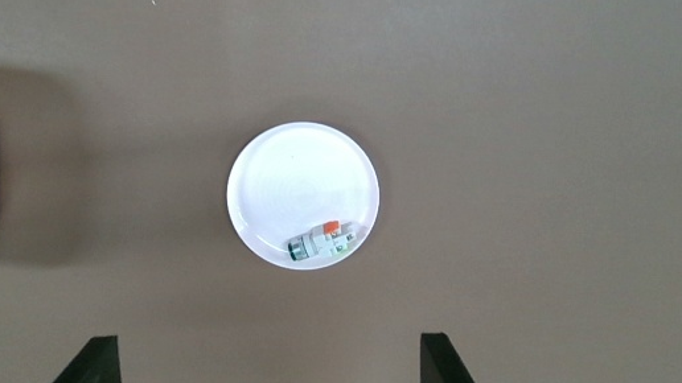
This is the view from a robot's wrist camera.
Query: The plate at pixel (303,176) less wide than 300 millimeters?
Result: yes
